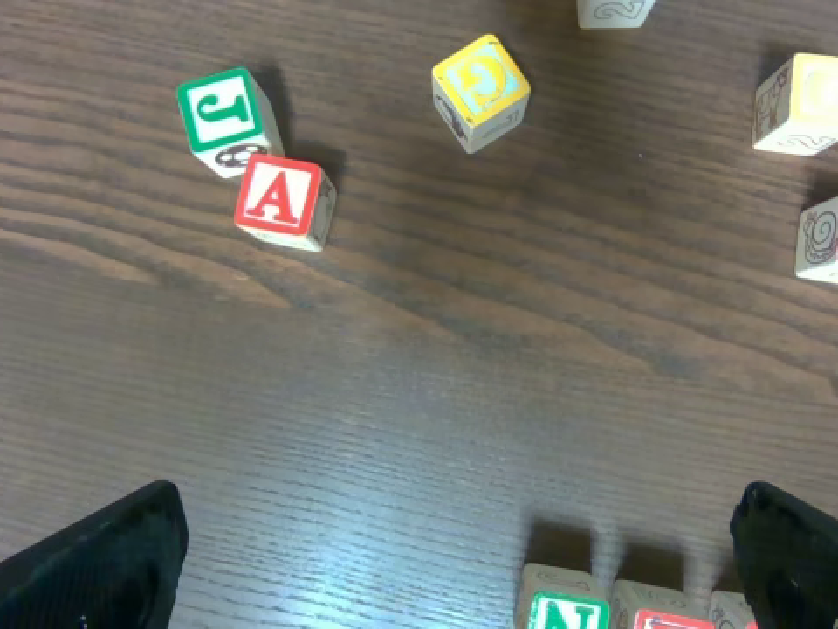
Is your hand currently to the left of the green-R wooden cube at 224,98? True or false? False
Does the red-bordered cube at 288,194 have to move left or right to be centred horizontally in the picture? Right
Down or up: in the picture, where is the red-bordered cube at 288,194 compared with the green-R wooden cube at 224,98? Down
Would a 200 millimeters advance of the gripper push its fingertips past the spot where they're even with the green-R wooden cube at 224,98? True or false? True
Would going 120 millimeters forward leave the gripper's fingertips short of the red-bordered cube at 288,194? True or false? True
